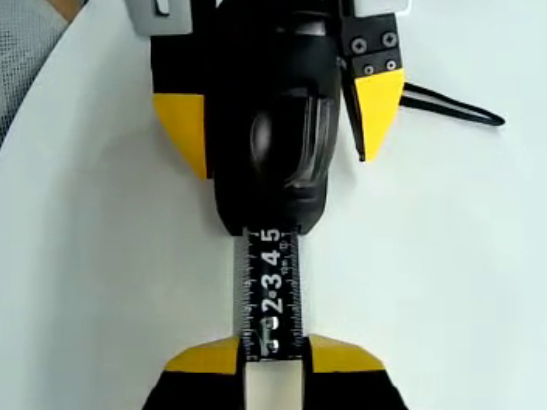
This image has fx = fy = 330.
A gripper closing on the black tape measure needs an opening of about 1 inch.
